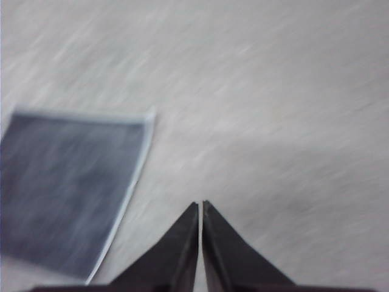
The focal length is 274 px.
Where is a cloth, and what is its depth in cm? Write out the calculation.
Location: (67, 183)
Endpoints: (33, 264), (85, 116)
Size in the image = √((85 - 33)² + (264 - 116)²) = 157 px
Actual size ≈ 21.4 cm
Distance = focal length × actual size / size in the image = 274 × 21.4 / 157 = 37.3 cm
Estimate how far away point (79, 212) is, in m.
0.35
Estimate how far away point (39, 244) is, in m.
0.34
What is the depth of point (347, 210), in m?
0.30
